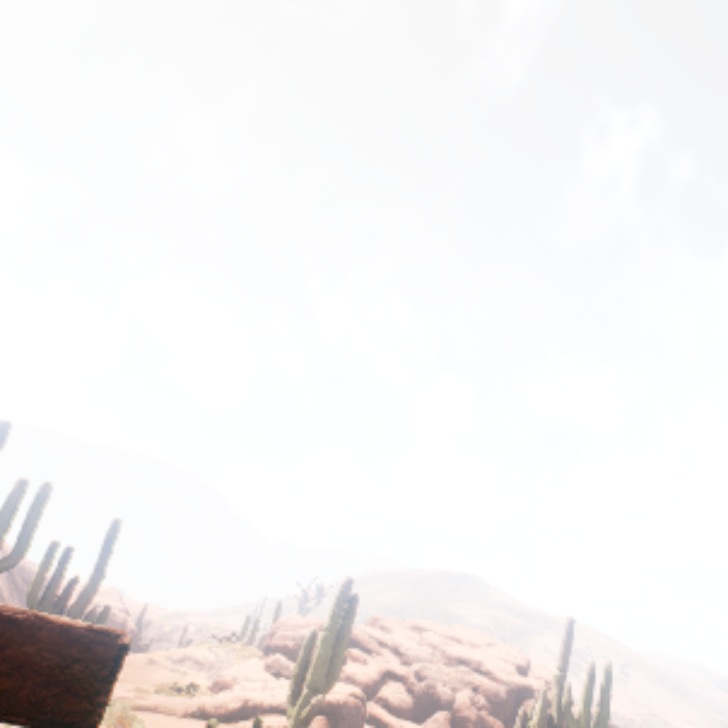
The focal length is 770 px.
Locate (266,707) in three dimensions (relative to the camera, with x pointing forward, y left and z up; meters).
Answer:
(21.82, 2.31, -9.28)

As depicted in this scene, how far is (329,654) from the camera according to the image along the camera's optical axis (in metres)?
16.3

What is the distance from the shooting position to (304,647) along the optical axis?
16.8 metres

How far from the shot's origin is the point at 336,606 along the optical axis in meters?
16.7

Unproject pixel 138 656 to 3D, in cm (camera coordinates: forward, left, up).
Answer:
(3086, 782, -1086)

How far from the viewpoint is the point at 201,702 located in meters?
20.9

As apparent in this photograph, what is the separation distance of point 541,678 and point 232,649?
12.3 metres

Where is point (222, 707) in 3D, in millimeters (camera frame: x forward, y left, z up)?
(20895, 3281, -8797)

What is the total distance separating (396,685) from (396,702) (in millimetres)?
1096

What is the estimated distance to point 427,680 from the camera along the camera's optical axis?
27651mm

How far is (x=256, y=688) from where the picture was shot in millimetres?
24191

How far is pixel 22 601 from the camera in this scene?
190ft

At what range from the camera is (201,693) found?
27654 mm

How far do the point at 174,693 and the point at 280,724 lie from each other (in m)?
7.37

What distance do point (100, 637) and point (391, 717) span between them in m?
27.0

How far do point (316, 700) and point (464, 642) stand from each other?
701 inches

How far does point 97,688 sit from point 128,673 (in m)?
29.8

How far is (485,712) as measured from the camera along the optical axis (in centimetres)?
2626
